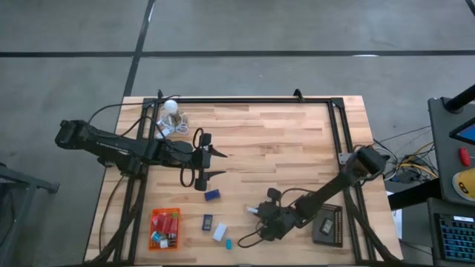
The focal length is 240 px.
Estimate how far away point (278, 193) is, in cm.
92.0
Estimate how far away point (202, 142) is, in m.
0.77
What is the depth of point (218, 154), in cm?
80.1
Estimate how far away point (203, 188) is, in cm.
74.4
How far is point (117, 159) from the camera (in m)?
0.85
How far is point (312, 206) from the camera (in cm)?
74.1
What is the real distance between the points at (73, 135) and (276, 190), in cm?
70.5
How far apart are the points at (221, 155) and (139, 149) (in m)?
0.26
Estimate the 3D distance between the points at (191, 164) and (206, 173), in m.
0.06
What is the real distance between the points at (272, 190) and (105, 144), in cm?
59.3
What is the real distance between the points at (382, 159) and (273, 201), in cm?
40.9
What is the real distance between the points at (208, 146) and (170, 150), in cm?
16.6
